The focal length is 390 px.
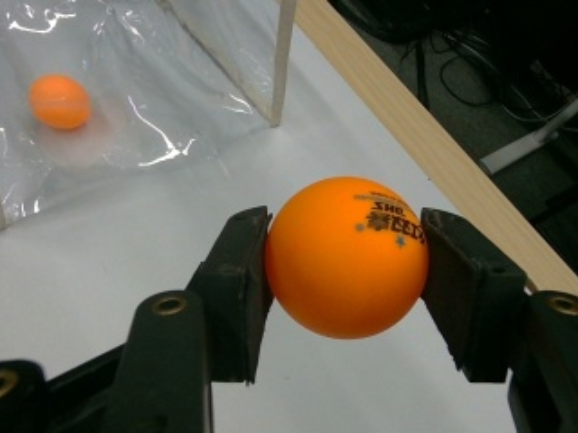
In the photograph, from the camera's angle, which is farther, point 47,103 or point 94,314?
point 47,103

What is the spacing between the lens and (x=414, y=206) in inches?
14.46

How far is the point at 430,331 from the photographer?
12.24 inches

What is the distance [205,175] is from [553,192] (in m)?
1.461

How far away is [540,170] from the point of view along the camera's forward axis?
4.598 ft

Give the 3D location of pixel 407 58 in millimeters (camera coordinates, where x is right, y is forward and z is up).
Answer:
(469, 1524, 626)

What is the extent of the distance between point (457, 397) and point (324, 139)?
0.250 metres

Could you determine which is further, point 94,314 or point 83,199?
point 83,199

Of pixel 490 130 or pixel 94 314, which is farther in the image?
pixel 490 130

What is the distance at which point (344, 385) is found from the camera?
0.906 feet

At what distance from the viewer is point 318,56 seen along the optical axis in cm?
43.7

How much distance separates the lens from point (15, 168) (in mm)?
294

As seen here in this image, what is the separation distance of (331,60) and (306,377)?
1.163ft

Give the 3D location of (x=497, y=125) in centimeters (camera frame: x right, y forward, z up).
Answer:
(80.8, 146.9, 35.4)

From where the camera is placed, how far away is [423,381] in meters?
0.290

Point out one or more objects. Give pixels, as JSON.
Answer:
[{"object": "orange ball", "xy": [347, 258]}]

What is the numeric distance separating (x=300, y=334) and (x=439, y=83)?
58.04 inches

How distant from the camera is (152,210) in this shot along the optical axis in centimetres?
30.5
